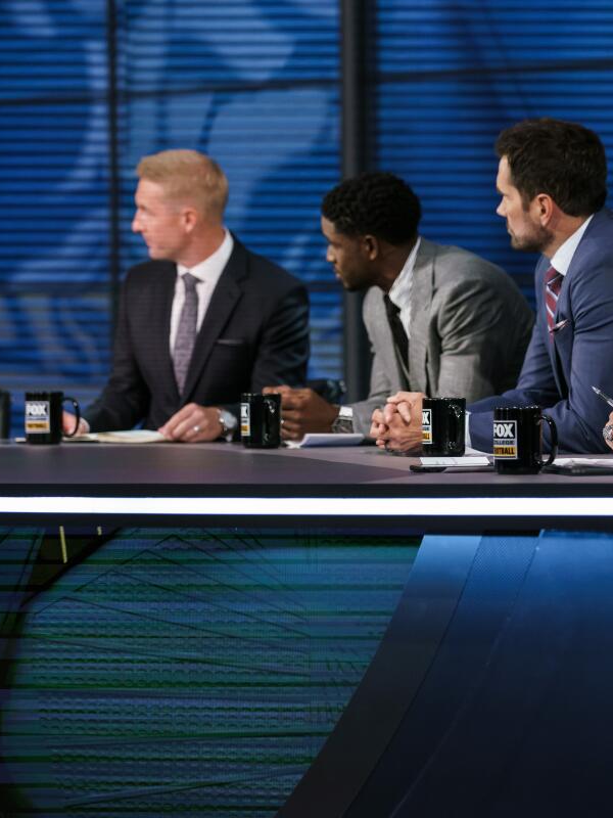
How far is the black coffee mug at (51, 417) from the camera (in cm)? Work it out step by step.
Edge pixels: (24, 416), (81, 416)
Physical size ≈ 14.0 cm
Size in pixels = 81 - 24 = 57 px
Focal length ≈ 2790 px
Depth = focal length × physical size / size in pixels = 2790 × 14.0 / 57 = 685.3 cm
